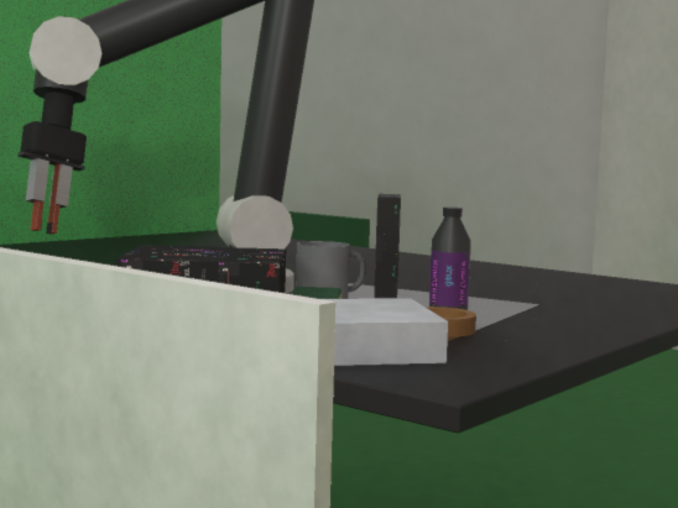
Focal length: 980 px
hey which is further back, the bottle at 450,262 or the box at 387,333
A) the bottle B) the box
A
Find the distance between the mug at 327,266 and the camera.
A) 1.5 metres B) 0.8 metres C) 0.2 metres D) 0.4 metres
A
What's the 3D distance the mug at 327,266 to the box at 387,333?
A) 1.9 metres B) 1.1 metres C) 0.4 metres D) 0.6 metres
C
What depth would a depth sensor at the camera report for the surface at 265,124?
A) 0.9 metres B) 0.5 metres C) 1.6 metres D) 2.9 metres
C
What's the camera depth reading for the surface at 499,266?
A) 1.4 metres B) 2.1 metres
B
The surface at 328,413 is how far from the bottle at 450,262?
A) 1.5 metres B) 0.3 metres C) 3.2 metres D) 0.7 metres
D
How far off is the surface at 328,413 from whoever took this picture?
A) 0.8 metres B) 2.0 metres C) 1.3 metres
A
